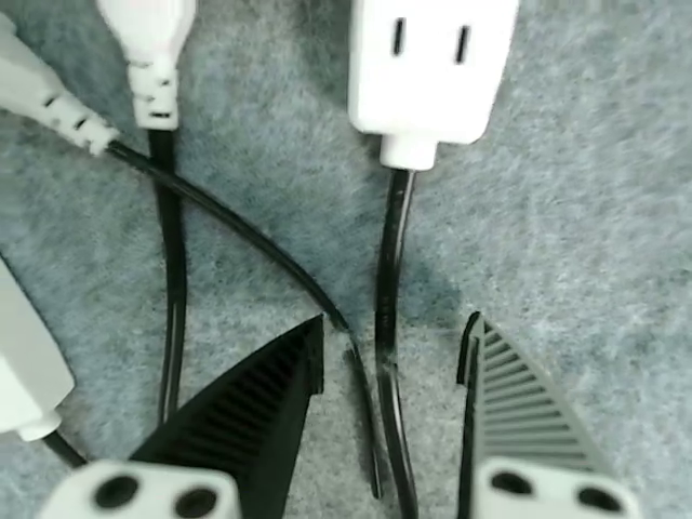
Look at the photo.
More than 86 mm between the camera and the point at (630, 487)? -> yes
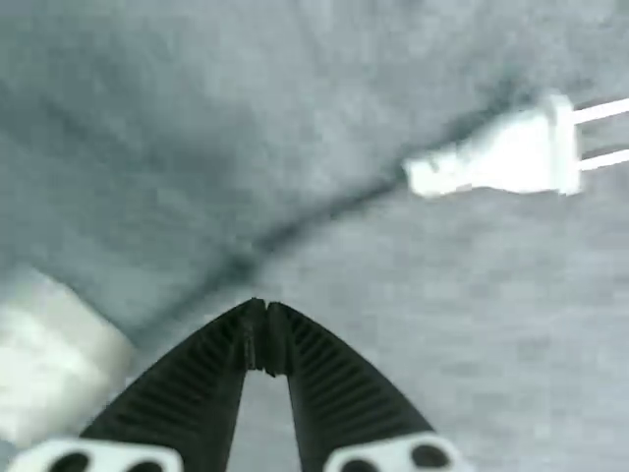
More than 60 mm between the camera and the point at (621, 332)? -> yes
